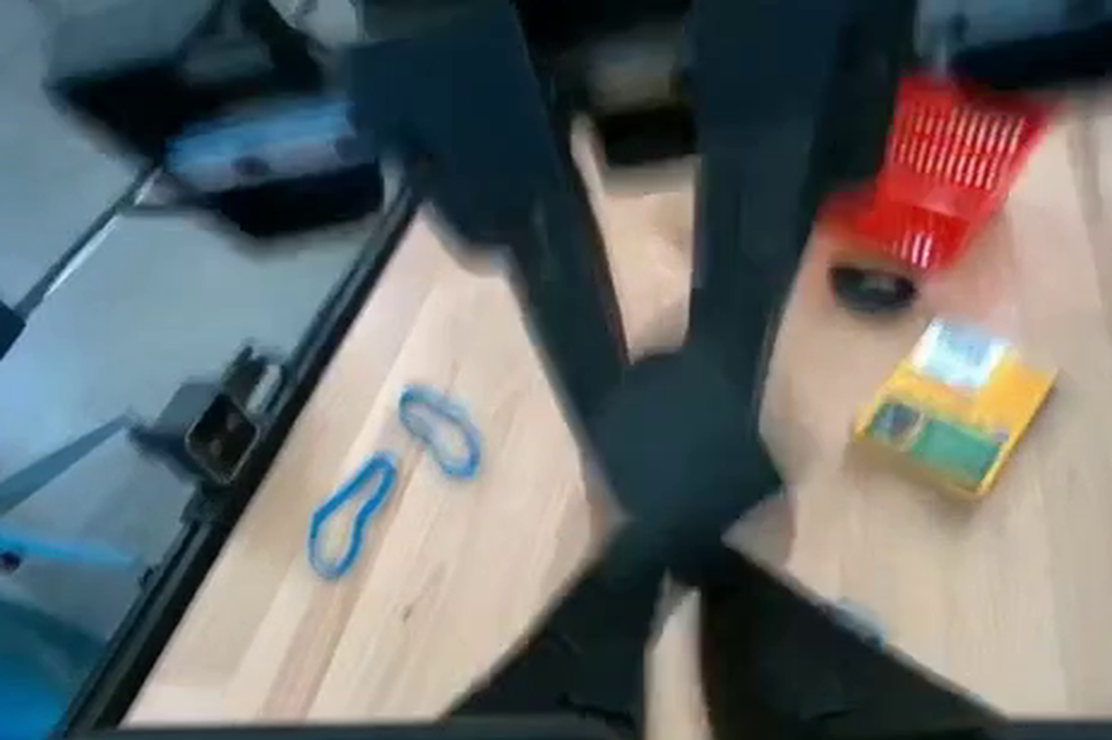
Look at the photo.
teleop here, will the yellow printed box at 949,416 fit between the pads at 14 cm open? Yes.
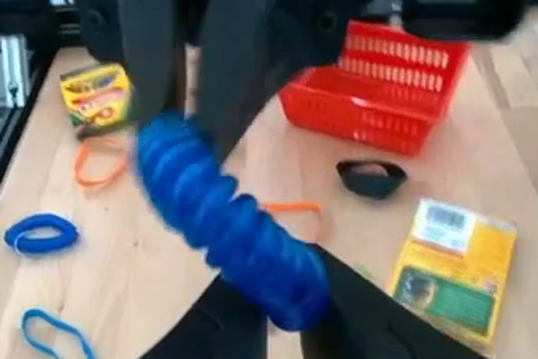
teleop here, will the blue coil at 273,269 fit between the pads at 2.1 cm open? Yes.
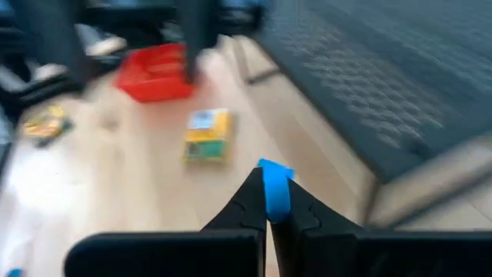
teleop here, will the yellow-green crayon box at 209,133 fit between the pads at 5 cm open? No.
